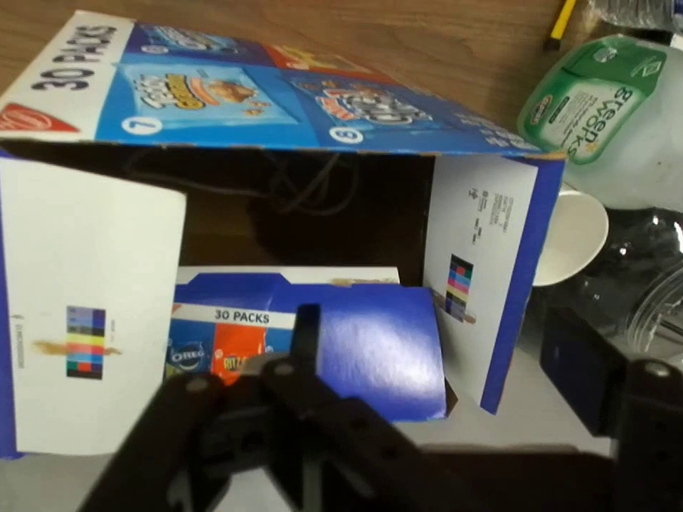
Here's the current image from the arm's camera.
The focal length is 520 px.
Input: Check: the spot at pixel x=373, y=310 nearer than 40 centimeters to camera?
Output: Yep
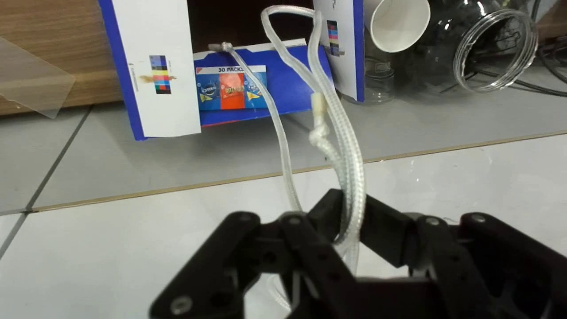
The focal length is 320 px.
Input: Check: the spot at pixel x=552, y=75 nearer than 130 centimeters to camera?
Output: Yep
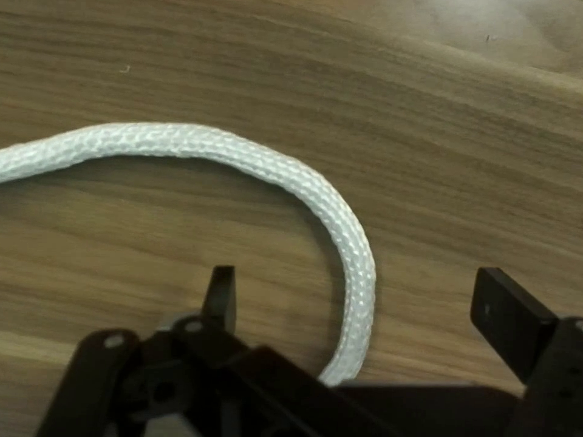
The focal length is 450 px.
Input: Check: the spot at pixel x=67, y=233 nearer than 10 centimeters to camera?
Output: Nope
